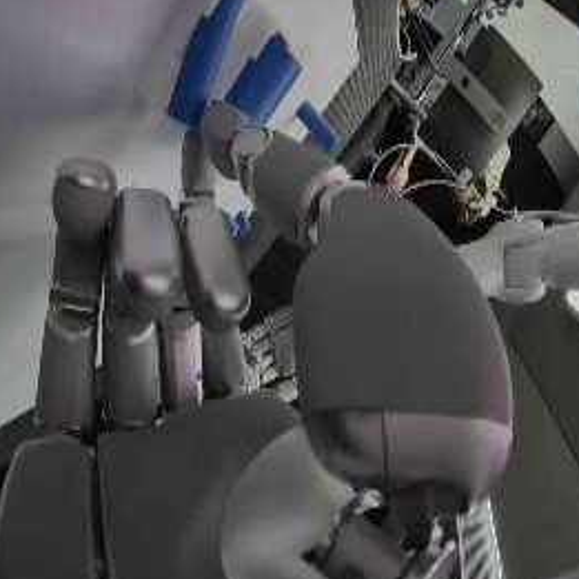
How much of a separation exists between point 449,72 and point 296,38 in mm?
1122

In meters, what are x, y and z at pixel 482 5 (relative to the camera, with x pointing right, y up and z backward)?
(0.838, 0.867, -0.853)

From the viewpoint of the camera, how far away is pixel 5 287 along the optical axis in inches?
3.91

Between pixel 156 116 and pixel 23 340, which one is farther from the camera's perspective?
pixel 23 340

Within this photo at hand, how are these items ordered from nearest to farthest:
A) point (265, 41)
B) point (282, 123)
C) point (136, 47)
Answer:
point (136, 47), point (265, 41), point (282, 123)

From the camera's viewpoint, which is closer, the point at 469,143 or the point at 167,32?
the point at 167,32

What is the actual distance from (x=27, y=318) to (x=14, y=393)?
89mm

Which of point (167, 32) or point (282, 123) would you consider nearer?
point (167, 32)

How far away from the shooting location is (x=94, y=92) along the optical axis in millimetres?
78

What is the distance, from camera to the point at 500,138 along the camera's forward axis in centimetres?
96.7

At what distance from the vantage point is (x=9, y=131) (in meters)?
0.059

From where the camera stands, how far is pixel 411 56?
126.8cm

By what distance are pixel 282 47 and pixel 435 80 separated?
1249 millimetres

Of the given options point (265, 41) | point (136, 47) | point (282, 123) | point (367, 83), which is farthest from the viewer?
point (367, 83)

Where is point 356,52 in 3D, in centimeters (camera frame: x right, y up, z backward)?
(7.8, 20.0, -27.5)

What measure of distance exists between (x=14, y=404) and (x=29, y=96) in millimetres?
226

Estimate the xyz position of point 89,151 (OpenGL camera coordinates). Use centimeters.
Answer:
(-8.0, 4.2, -9.6)

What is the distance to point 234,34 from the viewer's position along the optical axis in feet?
0.372

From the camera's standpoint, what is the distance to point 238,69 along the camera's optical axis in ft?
0.448

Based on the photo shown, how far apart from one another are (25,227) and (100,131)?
1.84 inches

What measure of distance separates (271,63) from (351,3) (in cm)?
12.9

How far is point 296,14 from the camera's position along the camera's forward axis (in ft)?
0.460

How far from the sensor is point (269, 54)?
0.389 feet
